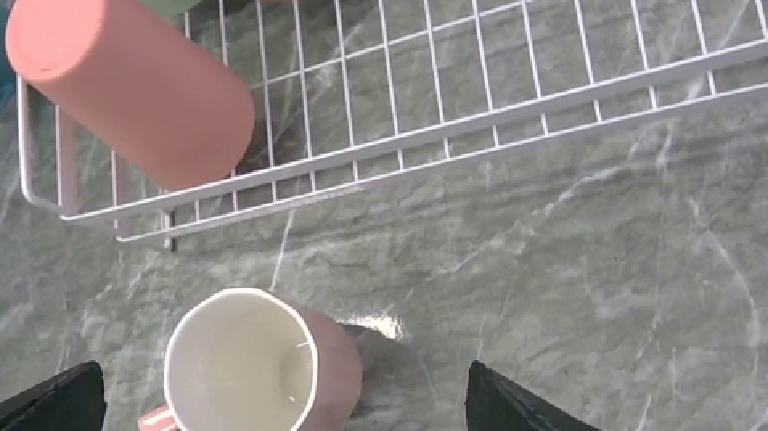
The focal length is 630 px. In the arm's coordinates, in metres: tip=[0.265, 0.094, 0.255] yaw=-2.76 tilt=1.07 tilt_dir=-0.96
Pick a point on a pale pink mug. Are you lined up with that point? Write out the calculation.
Pale pink mug: pixel (243, 373)
Where the gripper would land if lowered straight down: (458, 391)
Offset right in the image ~ -0.117 m
Offset up in the image ~ 0.010 m
Image right, in the arm's axes = (cos(yaw), sin(yaw)) = (cos(-2.76), sin(-2.76)) = (-0.928, -0.372)
Image up, in the arm's axes = (-sin(yaw), cos(yaw)) = (0.372, -0.928)
Move = offset right * image right + offset up * image up = -0.117 * (-0.928, -0.372) + 0.010 * (0.372, -0.928) = (0.112, 0.034) m
Target = tip + move = (0.265, 0.094) + (0.112, 0.034) = (0.377, 0.128) m
Length of the move = sqrt(0.112**2 + 0.034**2) = 0.117 m
Lined up (within 0.02 m)? 0.117 >= 0.02, so no
